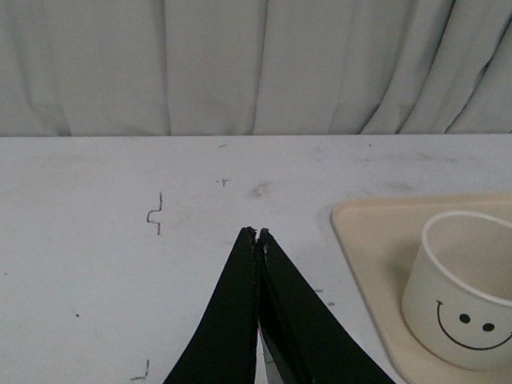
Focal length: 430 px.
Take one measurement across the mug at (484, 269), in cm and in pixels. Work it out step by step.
Physical size ~ 11.8 cm
Opposite edges: (456, 365), (500, 218)
Apparent size = sqrt((500 - 456)**2 + (365 - 218)**2) = 153 px
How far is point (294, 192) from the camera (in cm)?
51.1
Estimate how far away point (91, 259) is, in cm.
42.3
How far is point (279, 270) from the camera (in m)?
0.082
